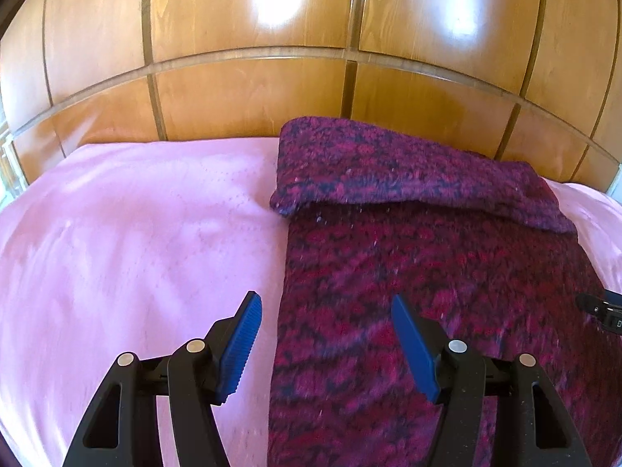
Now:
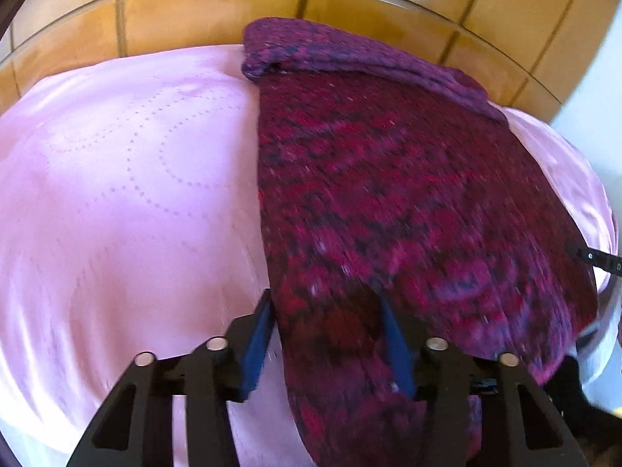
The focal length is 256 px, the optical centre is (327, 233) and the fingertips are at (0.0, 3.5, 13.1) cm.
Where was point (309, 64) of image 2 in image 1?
[349, 201]
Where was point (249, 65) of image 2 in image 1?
[277, 204]
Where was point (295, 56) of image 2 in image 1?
[331, 196]
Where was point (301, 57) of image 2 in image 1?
[339, 197]
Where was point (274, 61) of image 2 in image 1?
[307, 200]
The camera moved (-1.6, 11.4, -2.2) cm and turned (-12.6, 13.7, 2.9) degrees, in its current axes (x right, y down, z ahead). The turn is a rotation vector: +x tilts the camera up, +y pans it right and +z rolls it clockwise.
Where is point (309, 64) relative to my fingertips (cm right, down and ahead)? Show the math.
Match in image 1: (349, 201)
Lens distortion: too large to triangulate
Estimated depth ~ 24.2 cm
Right of the camera ~ -2.0 cm
Down from the camera ~ -19.0 cm
From the fingertips = (right, down, depth) - fingertips = (-2.0, -19.0, 24.2) - (0.0, 3.5, 13.1) = (-2.0, -22.5, 11.1) cm
Between the fingers? no
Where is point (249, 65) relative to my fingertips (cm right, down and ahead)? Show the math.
Match in image 1: (277, 204)
Lens distortion: too large to triangulate
Estimated depth ~ 22.9 cm
Right of the camera ~ -8.6 cm
Down from the camera ~ -18.5 cm
From the fingertips = (right, down, depth) - fingertips = (-8.6, -18.5, 22.9) - (0.0, 3.5, 13.1) = (-8.6, -22.0, 9.8) cm
Between the fingers? no
